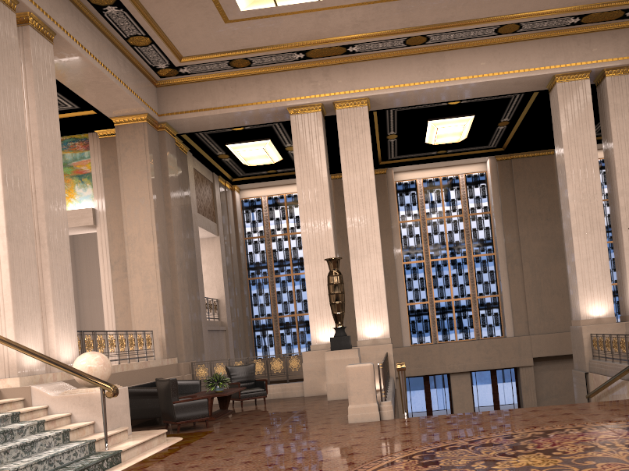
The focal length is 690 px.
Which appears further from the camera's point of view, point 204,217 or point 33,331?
point 204,217

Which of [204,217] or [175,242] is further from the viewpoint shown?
[204,217]

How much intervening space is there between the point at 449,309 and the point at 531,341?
2.78m

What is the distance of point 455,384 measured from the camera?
815 inches

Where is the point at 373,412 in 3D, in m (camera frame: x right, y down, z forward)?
(0.82, 2.47, 9.35)

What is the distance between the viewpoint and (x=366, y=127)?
15.4 m

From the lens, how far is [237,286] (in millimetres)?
21712

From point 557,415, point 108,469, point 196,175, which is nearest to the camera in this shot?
point 108,469

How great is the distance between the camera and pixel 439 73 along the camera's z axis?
15171mm

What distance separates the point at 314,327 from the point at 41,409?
7205 mm

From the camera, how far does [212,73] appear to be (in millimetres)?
15710

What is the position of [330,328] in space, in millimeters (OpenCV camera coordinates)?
(350, 2033, 14881)

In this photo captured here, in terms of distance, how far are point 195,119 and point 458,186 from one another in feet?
32.1

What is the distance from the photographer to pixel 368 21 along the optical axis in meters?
14.0

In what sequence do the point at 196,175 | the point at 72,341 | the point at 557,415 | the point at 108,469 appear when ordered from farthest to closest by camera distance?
1. the point at 196,175
2. the point at 72,341
3. the point at 557,415
4. the point at 108,469

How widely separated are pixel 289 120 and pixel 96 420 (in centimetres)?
960

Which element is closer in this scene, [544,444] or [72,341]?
[544,444]

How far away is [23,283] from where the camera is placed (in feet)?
30.7

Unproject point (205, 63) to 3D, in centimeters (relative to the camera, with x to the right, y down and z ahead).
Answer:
(-228, -359, 1515)

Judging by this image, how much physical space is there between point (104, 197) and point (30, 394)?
775 cm

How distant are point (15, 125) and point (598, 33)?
11.6m

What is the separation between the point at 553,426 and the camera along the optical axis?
7464 millimetres

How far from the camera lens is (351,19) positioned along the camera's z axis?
1389 centimetres
